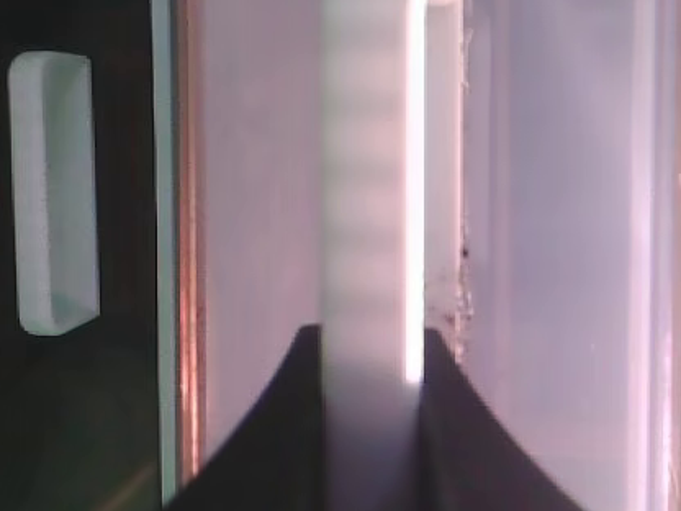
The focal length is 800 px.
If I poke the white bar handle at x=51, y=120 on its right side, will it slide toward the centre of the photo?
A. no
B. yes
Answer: A
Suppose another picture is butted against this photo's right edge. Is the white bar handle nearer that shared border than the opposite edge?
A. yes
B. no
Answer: B
